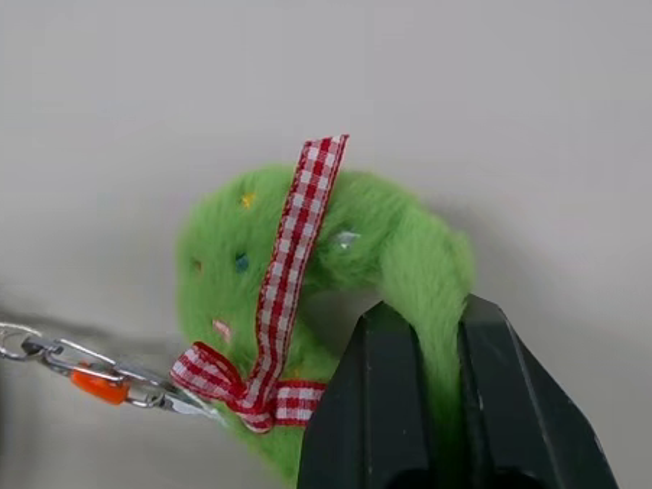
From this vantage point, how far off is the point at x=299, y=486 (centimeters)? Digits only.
6.0
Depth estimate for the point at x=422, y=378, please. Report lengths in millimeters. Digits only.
68
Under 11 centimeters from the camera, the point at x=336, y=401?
yes
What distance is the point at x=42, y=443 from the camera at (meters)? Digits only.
0.119
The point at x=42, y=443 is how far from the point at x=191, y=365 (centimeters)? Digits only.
5.0
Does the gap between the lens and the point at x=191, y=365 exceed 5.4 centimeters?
yes
